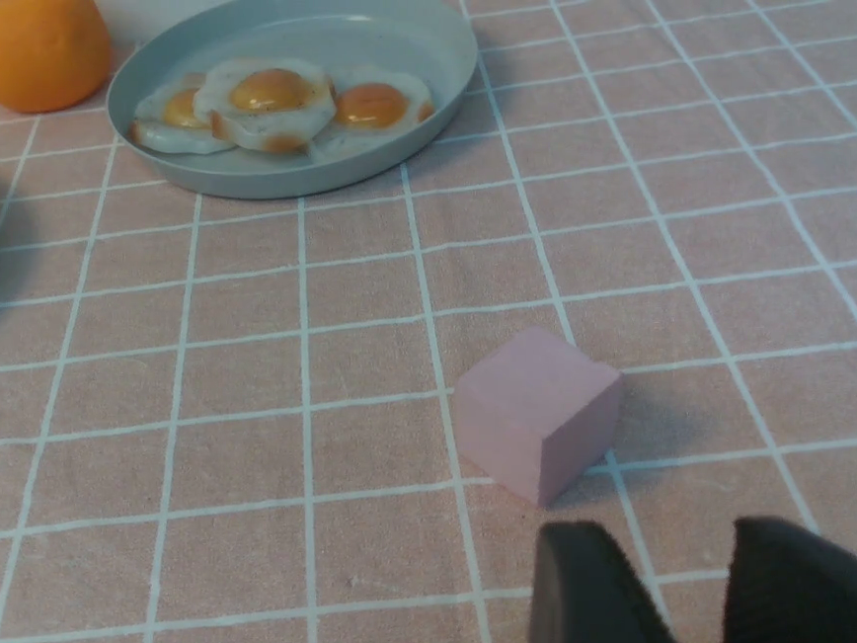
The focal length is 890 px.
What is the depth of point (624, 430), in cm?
28.6
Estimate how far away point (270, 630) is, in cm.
25.6
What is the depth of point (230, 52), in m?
0.496
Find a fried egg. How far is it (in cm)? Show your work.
Location: (265, 107)
Opposite edges: (193, 103), (335, 106)
Size in the image = √((335 - 193)² + (106 - 103)²) = 142 px
Actual size ≈ 7.0 cm
Depth = focal length × actual size / size in the image = 890 × 7.0 / 142 = 43.9 cm
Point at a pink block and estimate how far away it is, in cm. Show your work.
Location: (537, 398)
Opposite edges: (469, 371), (603, 455)
Size in the image = √((603 - 469)² + (455 - 371)²) = 158 px
Actual size ≈ 4.9 cm
Depth = focal length × actual size / size in the image = 890 × 4.9 / 158 = 27.6 cm
